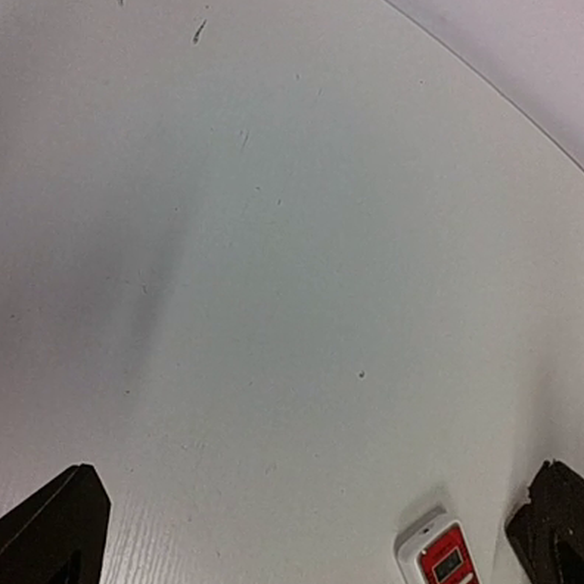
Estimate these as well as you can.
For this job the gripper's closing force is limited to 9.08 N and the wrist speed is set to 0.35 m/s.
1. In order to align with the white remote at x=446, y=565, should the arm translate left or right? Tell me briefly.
Right, that's it.
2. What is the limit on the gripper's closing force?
The gripper's closing force is limited to 9.08 N.
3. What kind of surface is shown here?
A pale, scuffed, flat surface
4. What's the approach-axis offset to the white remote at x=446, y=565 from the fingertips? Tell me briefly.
105 millimeters forward.
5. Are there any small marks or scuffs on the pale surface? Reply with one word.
Yes
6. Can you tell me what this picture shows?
A mostly bare, pale surface with a few scuffs is seen from above, with a small red and white device near the bottom edge and dark gripper parts in the lower corners.
